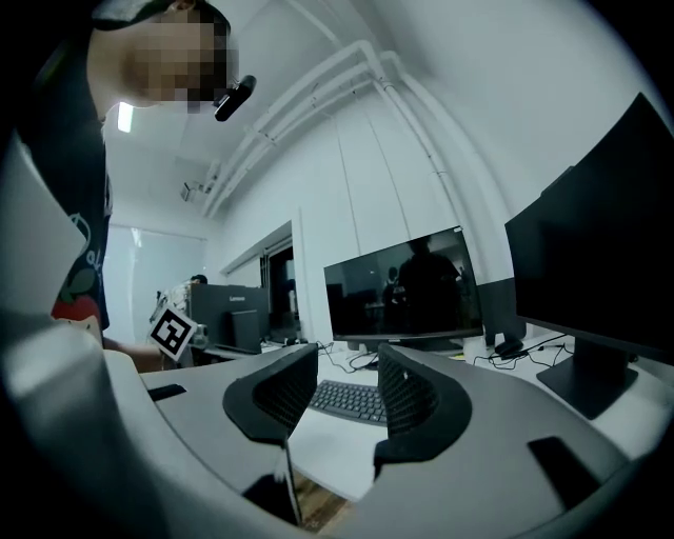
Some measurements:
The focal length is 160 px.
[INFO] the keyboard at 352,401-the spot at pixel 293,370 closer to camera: spot at pixel 293,370
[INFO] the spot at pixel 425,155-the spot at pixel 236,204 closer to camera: spot at pixel 425,155
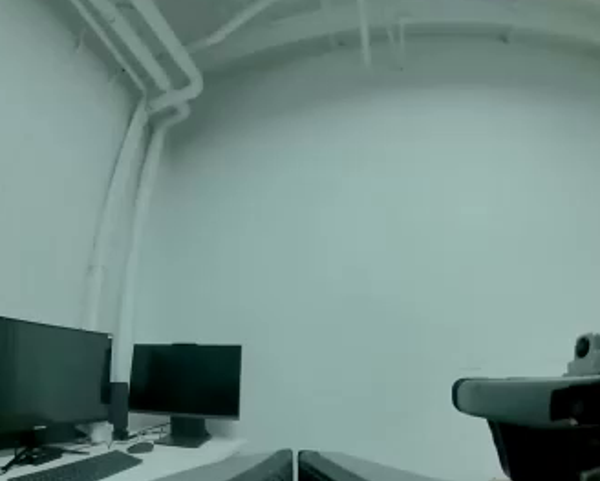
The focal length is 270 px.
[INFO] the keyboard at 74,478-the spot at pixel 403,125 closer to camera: keyboard at 74,478
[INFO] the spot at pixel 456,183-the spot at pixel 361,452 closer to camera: spot at pixel 361,452
